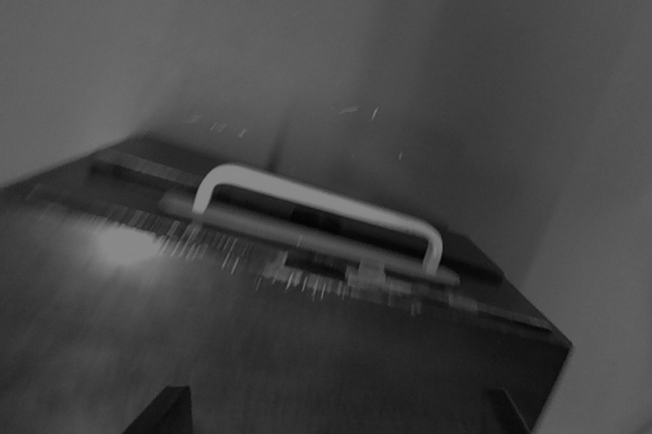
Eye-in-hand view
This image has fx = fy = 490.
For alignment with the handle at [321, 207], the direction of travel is left.
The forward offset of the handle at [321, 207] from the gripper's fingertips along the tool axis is 16.1 centimetres.
